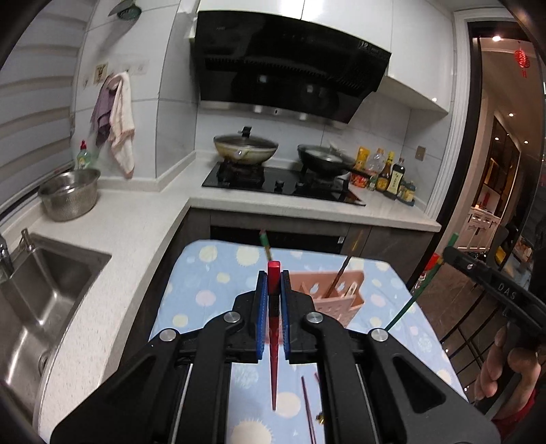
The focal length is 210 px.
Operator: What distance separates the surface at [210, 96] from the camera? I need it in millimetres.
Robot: about 978 mm
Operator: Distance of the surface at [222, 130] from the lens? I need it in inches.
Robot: about 45.7 in
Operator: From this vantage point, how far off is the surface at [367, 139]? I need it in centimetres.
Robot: about 125.3 cm
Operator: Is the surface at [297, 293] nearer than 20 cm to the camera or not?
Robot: yep
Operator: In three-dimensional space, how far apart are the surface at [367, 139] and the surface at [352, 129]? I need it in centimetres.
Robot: about 13.4 cm
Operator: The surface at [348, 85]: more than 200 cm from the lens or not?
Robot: nope
